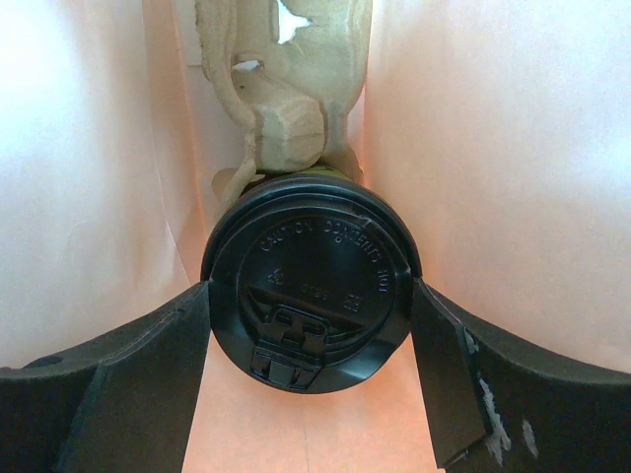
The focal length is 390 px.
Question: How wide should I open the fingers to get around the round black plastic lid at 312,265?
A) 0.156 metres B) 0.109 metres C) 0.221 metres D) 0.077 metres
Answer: D

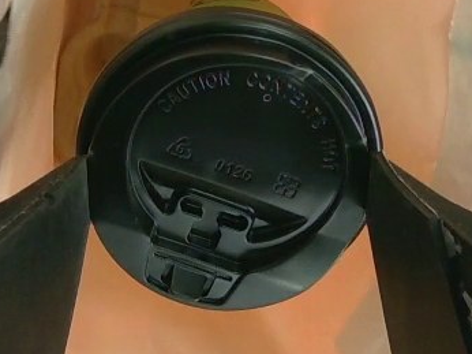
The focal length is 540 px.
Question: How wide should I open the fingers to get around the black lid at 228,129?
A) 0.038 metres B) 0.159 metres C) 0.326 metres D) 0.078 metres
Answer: D

